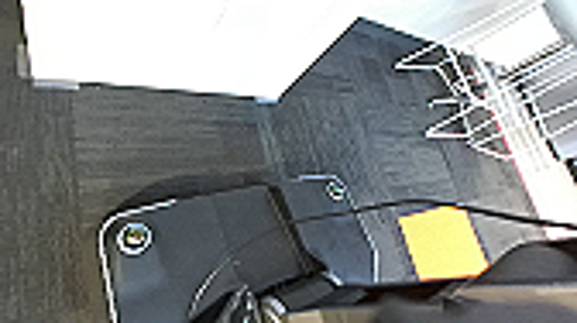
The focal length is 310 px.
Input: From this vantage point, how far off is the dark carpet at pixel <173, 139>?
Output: 0.97m.
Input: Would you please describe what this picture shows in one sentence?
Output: The picture shows a tilted indoor view of a streaky dark grey carpet, with black objects edged in white lines and an orange square in the foreground, a large white surface at the top, and white wire-like racks on the right.
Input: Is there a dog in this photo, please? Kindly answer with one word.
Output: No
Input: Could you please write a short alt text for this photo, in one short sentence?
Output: A tilted view of a dark carpeted floor with black equipment and an orange square.
